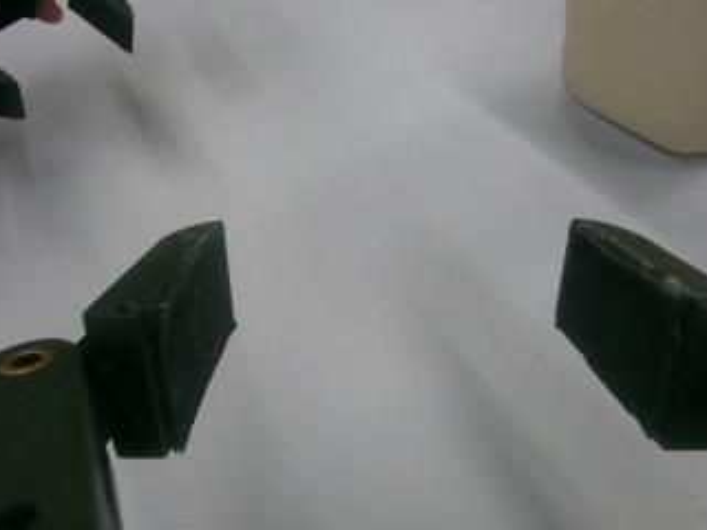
From the viewpoint of this photo, the cup at 690,67 is 16 centimeters away.
From point 283,239 to the cup at 690,67 it is 17 centimeters.
A straight line from point 107,151 to point 571,369 would be 28 centimeters long.
